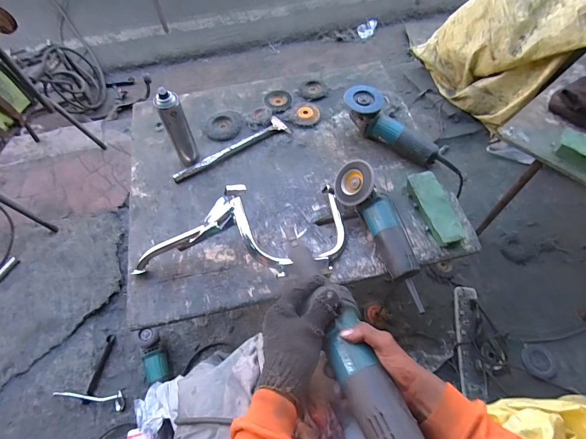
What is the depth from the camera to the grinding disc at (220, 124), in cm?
88.2
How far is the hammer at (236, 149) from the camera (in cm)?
84.8
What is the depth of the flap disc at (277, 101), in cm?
92.7
